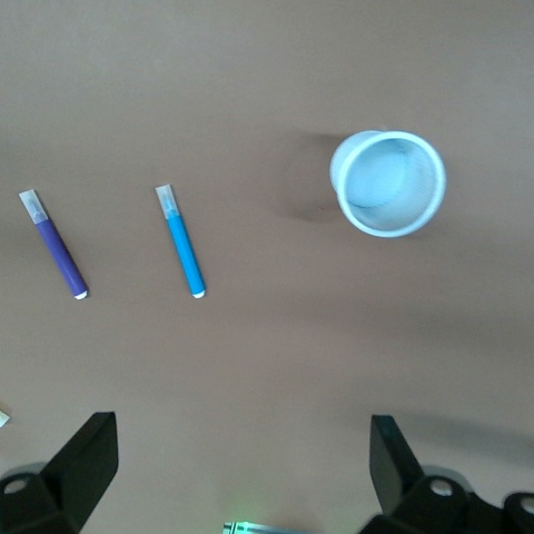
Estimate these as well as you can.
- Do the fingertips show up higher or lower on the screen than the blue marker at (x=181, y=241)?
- lower
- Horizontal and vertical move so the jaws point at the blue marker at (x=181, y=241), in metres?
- left 0.092 m, then up 0.053 m
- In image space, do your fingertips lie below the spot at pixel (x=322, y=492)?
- no
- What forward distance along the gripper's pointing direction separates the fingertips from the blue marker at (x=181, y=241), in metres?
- 0.323 m
